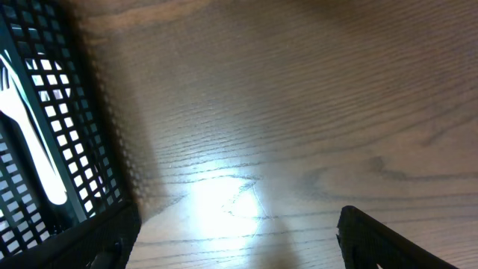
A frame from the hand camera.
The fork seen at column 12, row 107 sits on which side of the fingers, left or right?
left
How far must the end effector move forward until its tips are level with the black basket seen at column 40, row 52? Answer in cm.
12.7 centimetres
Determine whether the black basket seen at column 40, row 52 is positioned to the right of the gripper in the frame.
no
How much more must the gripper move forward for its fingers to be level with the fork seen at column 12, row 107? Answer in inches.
6.6 inches
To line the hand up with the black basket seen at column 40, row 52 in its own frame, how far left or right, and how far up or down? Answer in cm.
left by 15.7 centimetres, up by 5.0 centimetres
